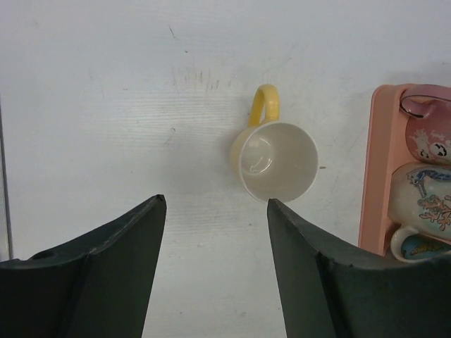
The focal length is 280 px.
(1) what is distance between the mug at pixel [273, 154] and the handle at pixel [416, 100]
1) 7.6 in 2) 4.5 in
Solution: 1)
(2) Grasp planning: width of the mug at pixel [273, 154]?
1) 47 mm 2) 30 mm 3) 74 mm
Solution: 3)
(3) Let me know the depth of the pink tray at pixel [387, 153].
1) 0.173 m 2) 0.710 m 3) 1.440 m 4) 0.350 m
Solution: 4)
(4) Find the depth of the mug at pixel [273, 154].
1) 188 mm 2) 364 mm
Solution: 2)
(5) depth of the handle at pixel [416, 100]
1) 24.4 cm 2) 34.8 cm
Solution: 2)
